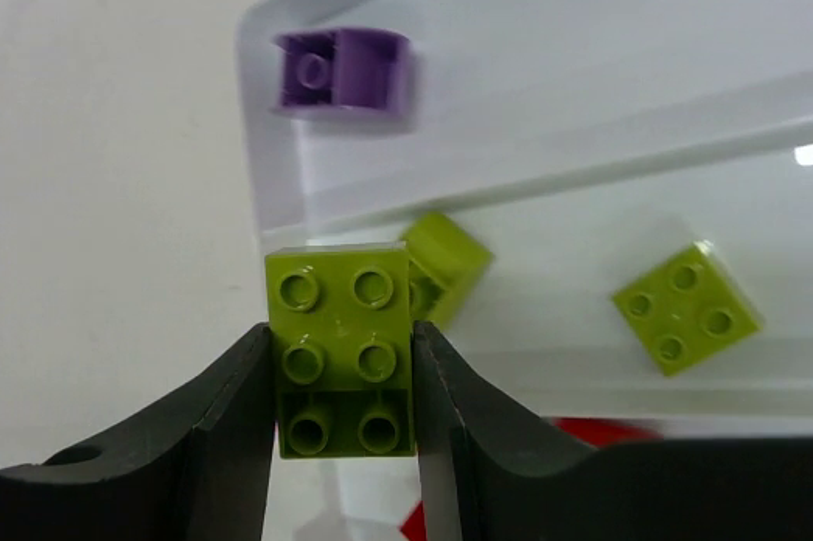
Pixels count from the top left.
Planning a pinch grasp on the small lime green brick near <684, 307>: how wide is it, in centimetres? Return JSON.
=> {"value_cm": 3.2}
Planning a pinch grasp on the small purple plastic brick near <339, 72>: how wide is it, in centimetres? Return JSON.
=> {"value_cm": 3.2}
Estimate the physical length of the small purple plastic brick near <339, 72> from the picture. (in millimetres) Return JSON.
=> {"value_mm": 51}
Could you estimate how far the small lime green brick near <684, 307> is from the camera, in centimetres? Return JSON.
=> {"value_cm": 18.8}
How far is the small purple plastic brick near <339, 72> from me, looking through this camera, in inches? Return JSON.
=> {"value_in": 9.2}
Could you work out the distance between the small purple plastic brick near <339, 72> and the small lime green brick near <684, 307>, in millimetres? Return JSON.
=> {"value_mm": 146}
